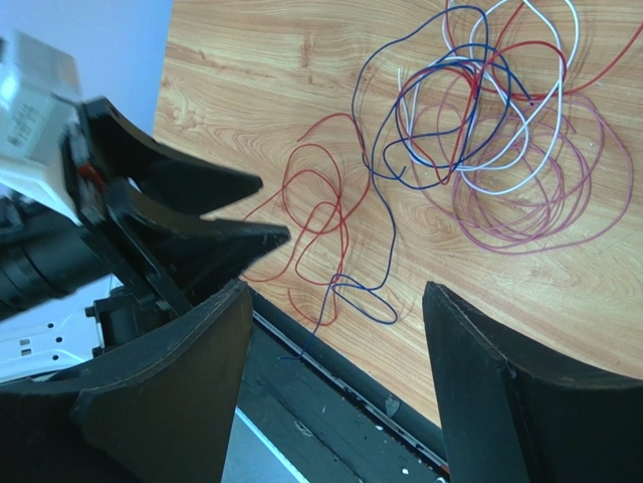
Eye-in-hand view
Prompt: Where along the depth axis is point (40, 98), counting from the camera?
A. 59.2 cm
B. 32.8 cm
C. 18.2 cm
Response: C

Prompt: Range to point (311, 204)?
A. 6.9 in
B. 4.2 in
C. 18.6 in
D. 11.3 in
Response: C

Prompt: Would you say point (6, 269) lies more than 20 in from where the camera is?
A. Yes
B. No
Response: B

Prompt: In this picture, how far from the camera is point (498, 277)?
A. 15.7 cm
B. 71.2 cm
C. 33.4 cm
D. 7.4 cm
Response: C

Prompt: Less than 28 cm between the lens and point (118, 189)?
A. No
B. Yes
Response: B

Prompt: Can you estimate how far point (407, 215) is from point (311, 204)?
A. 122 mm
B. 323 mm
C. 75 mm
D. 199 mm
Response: A

